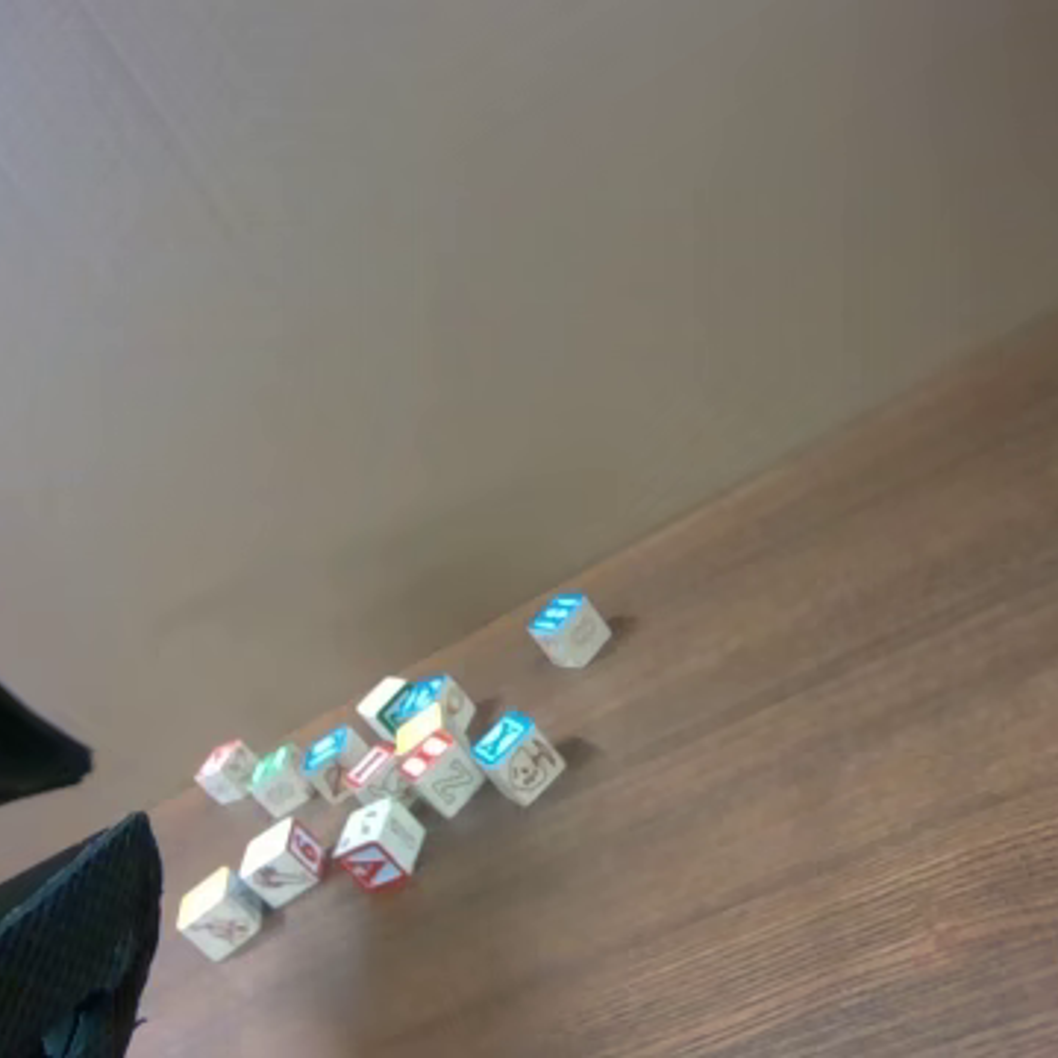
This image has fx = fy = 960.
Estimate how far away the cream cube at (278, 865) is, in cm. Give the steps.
True size ≈ 4.0 cm
Opposite edges: (251, 886), (312, 841)
Apparent size = √((312 - 251)² + (886 - 841)²) = 76 px
Depth = focal length · true size / apparent size = 960 · 4.0 / 76 = 50.5 cm
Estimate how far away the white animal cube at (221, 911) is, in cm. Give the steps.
True size ≈ 3.9 cm
Opposite edges: (192, 941), (246, 887)
Apparent size = √((246 - 192)² + (941 - 887)²) = 76 px
Depth = focal length · true size / apparent size = 960 · 3.9 / 76 = 49.3 cm
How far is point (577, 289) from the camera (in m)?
0.581
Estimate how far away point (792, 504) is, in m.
0.565
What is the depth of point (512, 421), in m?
0.620
